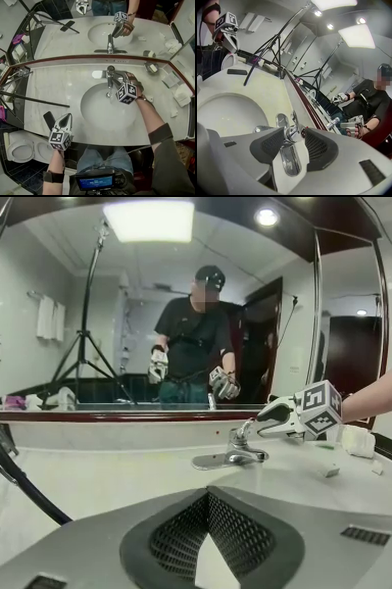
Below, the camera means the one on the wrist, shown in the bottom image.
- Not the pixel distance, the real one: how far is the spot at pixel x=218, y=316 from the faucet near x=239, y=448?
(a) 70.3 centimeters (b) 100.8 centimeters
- (b) 100.8 centimeters
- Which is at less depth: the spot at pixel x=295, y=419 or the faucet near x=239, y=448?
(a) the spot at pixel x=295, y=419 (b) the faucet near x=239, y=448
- (a) the spot at pixel x=295, y=419
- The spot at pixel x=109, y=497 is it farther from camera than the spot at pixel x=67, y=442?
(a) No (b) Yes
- (a) No
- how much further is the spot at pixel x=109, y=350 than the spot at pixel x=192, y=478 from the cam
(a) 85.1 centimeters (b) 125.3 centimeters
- (b) 125.3 centimeters
